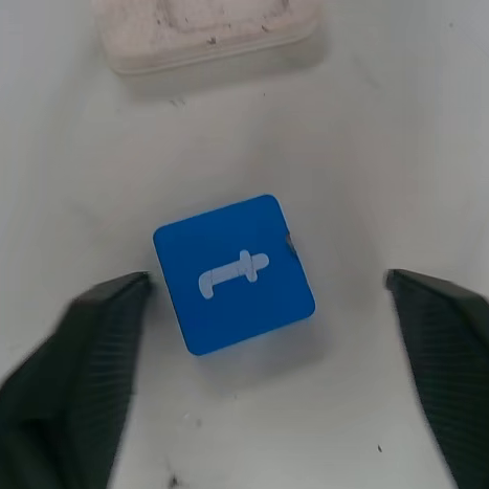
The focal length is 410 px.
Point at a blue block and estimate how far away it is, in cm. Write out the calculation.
Position in the image: (234, 274)
Edges: (170, 294), (295, 253)
Size in the image = √((295 - 170)² + (294 - 253)²) = 132 px
Physical size ≈ 3.0 cm
Depth = focal length · physical size / size in the image = 410 · 3.0 / 132 = 9.3 cm
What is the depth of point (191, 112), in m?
0.113
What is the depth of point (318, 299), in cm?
10.4
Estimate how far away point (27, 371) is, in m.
0.064
